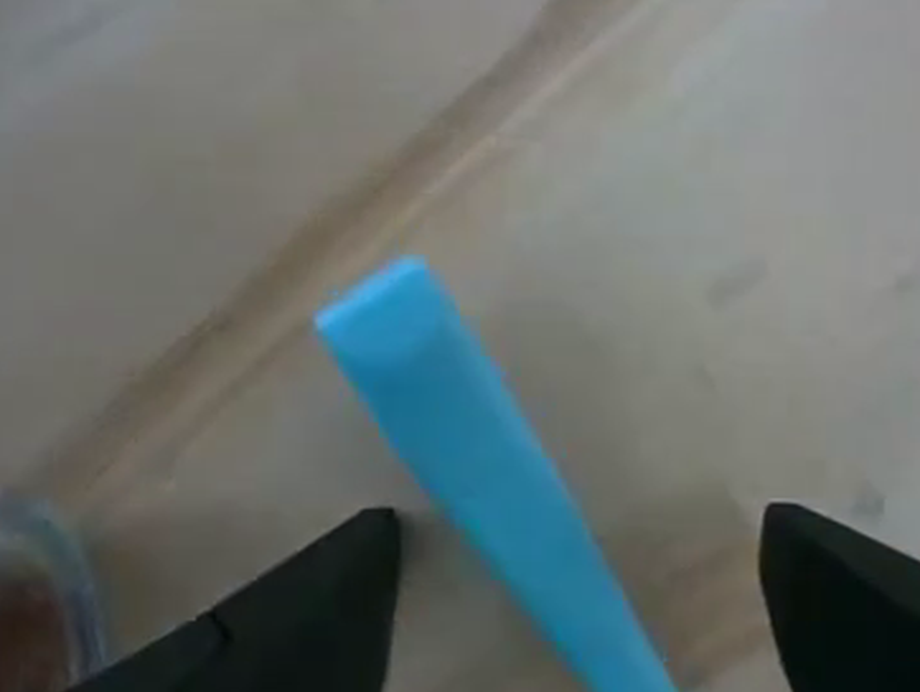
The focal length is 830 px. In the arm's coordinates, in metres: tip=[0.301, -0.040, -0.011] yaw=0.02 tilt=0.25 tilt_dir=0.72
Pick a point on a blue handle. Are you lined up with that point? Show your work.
Blue handle: pixel (489, 502)
Where the gripper would land: (583, 538)
Offset right in the picture ≈ -0.014 m
Offset up in the picture ≈ 0.007 m
Picture right, in the arm's axes = (cos(yaw), sin(yaw)) = (cos(0.02), sin(0.02)) = (1.000, 0.020)
Picture up, in the arm's axes = (-sin(yaw), cos(yaw)) = (-0.020, 1.000)
Move = offset right × picture right + offset up × picture up = -0.014 × (1.000, 0.020) + 0.007 × (-0.020, 1.000) = (-0.014, 0.007) m
Goal = tip + move = (0.301, -0.040) + (-0.014, 0.007) = (0.287, -0.033) m
Distance to move = √((-0.014)² + 0.007²) = 0.016 m
Lined up (within 0.02 m)? 0.016 < 0.02, so yes
